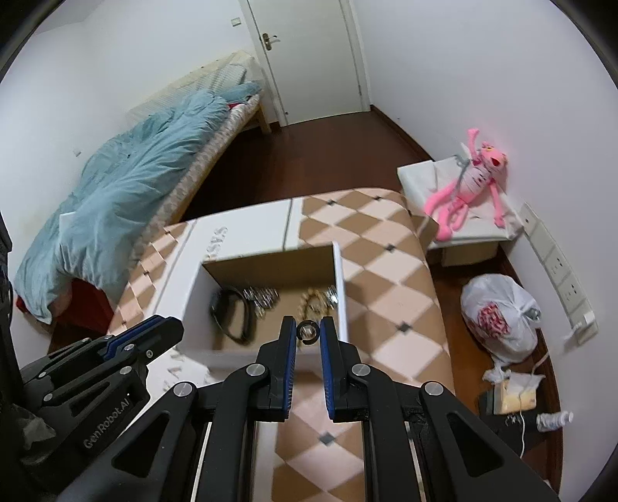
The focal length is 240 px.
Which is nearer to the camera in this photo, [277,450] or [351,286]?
[277,450]

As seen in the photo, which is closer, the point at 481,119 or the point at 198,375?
the point at 198,375

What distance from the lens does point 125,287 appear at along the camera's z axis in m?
0.407

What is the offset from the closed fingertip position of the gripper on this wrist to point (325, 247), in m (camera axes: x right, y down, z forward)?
(0.019, -0.053, 0.130)

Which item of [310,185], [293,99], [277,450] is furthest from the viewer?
[293,99]

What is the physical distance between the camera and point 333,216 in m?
0.389

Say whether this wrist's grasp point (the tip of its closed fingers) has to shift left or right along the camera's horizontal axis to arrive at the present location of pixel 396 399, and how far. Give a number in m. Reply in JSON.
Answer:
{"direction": "right", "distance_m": 0.026}

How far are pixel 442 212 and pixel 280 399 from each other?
0.738m

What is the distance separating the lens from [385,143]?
4.830ft

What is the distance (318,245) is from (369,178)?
43.75 inches

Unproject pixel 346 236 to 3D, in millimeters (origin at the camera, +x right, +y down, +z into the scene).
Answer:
(59, -40, 353)

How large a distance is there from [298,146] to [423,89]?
107.2 centimetres

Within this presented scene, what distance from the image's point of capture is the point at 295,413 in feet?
0.694

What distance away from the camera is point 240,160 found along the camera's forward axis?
1.787 m

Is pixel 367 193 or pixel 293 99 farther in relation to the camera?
pixel 293 99

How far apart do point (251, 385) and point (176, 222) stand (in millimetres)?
825

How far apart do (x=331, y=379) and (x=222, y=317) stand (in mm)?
256

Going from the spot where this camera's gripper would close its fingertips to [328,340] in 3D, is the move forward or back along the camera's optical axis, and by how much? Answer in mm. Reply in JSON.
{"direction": "back", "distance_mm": 33}

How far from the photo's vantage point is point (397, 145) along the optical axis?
1.426 m

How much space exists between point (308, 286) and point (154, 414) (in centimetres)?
26.3

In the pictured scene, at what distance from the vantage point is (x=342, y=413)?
0.209 feet

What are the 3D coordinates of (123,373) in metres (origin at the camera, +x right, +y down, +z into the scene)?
(-0.083, 0.050, 0.075)

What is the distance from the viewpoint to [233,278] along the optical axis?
1.006 feet

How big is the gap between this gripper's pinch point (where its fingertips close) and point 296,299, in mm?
174

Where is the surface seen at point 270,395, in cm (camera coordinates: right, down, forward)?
(-1.2, 4.3, 6.8)

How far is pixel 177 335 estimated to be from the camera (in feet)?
0.462

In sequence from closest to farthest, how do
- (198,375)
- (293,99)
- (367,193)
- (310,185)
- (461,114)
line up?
(198,375)
(367,193)
(461,114)
(310,185)
(293,99)
